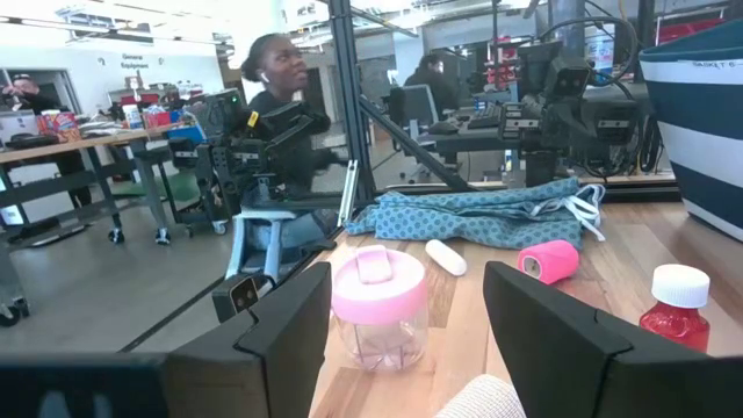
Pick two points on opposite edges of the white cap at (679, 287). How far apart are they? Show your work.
True size: about 2.9 cm
Edges: (677, 307), (683, 265)
Size in the image = sqrt((683 - 677)^2 + (307 - 265)^2) = 42 px
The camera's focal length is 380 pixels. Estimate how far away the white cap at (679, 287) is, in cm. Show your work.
Depth = focal length * true size / size in the image = 380 * 2.9 / 42 = 26.2 cm
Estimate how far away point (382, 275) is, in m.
0.33
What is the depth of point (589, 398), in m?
0.06
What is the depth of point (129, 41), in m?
4.17
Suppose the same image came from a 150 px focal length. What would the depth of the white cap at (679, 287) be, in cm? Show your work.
Depth = focal length * true size / size in the image = 150 * 2.9 / 42 = 10.4 cm
